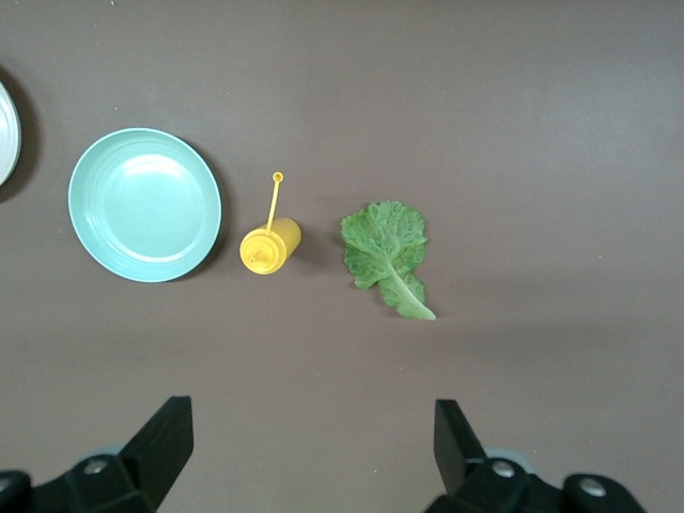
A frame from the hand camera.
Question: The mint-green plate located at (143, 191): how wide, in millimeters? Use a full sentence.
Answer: The breadth of the mint-green plate located at (143, 191) is about 198 mm.

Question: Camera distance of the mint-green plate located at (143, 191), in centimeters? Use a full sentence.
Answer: The mint-green plate located at (143, 191) appears at a camera distance of 54.7 cm.

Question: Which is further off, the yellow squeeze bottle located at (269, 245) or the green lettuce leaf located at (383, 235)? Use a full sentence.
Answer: When the yellow squeeze bottle located at (269, 245) and the green lettuce leaf located at (383, 235) are compared by camera distance, the farther is the green lettuce leaf.

